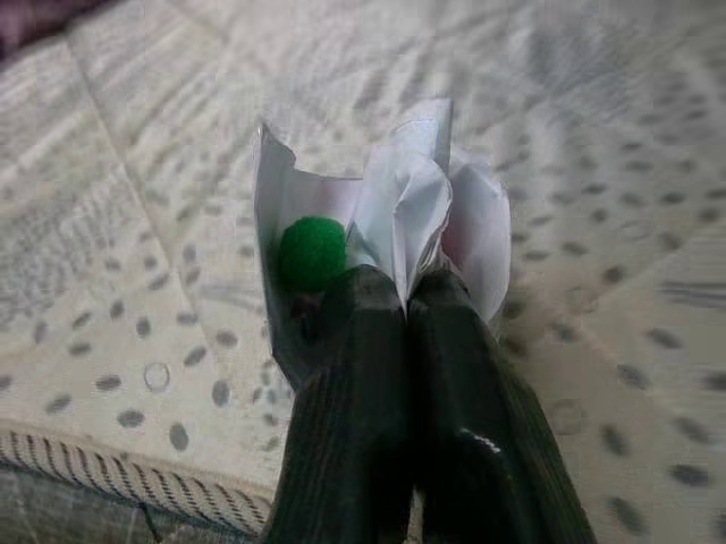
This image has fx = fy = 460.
Where along the depth axis is the green pom-pom at 312,252, counting from the camera? Reply in plain English.
Answer:
The camera is 10.2 cm from the green pom-pom at 312,252.
I'm about to grab the green pom-pom at 312,252. How wide is it? Reply in plain English.
Answer:
Around 1.5 cm, I'd say.
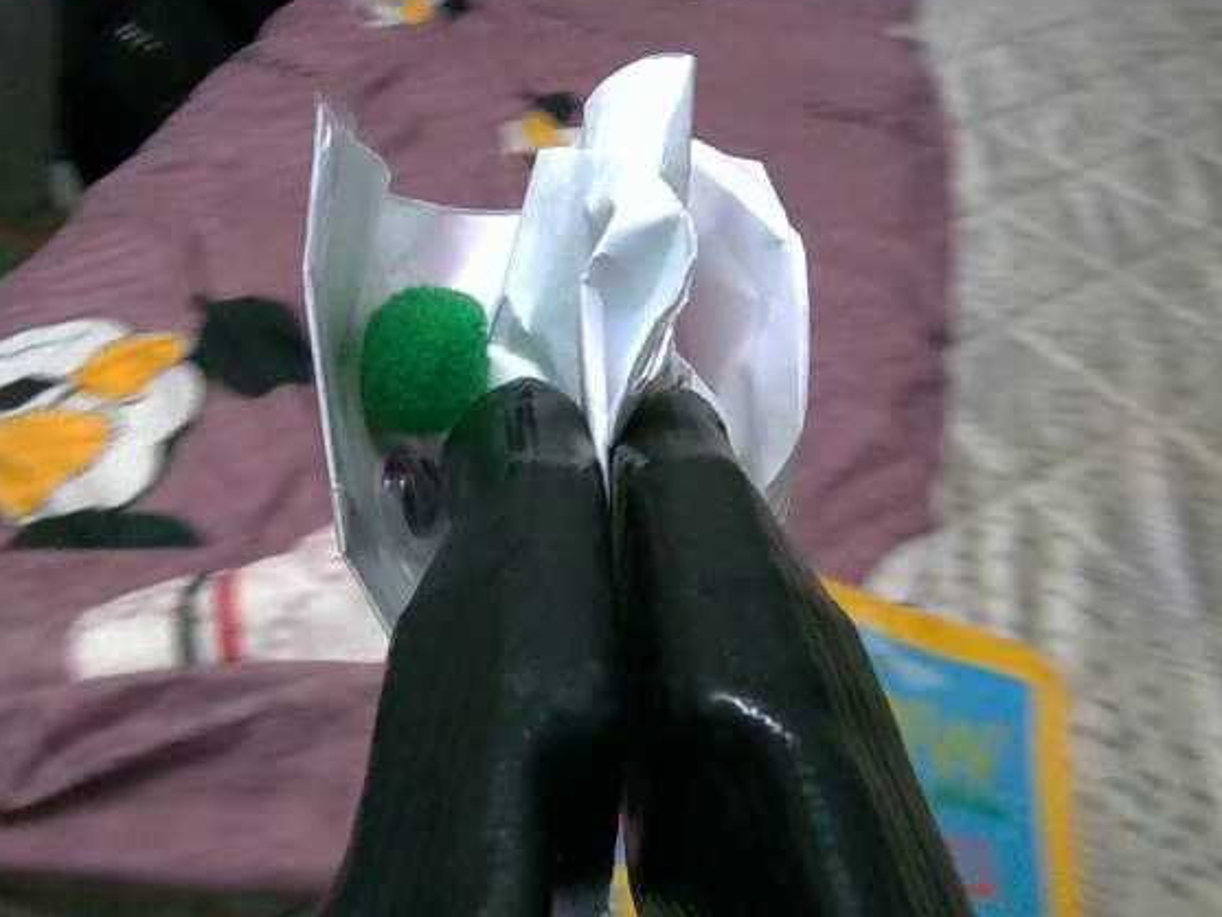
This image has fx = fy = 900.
Where along the depth axis is the green ball at 420,365, counting from the camera? Reply in plain English.
Answer:
The camera is 10.3 cm from the green ball at 420,365.
I'm about to grab the green ball at 420,365. How wide is it? Reply in plain English.
Answer:
Around 1.5 cm, I'd say.
